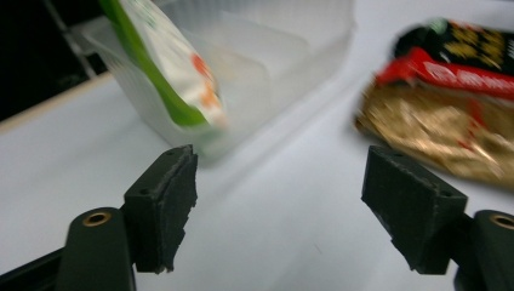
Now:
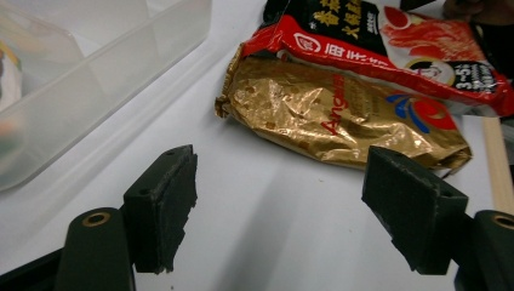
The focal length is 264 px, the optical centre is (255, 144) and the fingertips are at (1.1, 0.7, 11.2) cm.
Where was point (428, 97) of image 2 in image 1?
out of view
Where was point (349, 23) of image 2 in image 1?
[486, 52]
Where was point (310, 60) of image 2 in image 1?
[442, 85]
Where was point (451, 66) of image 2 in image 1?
out of view
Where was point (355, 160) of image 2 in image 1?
[495, 177]
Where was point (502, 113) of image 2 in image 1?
out of view
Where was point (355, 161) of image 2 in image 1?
[495, 178]
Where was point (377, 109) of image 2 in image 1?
out of view
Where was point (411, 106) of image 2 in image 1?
out of view
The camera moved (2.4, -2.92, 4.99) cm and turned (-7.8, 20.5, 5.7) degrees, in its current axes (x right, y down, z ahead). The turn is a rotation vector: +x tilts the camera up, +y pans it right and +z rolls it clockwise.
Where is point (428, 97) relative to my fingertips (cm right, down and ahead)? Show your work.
Same point in image 1: out of view, so can't triangulate
Depth by eye ≈ 21.4 cm
Right of the camera ≈ 14.2 cm
Down from the camera ≈ -3.9 cm
Offset = (right, down, depth) - fingertips = (14.2, -3.9, 21.4) - (1.1, 0.7, 11.2) = (13.1, -4.6, 10.2) cm
Between the fingers? no
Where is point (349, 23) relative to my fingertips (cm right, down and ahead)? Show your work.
Same point in image 1: (486, 52)
Lens distortion: small
Without the rotation = (486, 52) rotated by (7.8, -20.5, -5.7) degrees = (353, 17)
Disparity in y = 17 - 23 = -6 px, too small to triangulate
Depth by eye ≈ 25.5 cm
Right of the camera ≈ 9.2 cm
Down from the camera ≈ -11.9 cm
Offset = (right, down, depth) - fingertips = (9.2, -11.9, 25.5) - (1.1, 0.7, 11.2) = (8.1, -12.6, 14.3) cm
Between the fingers? no
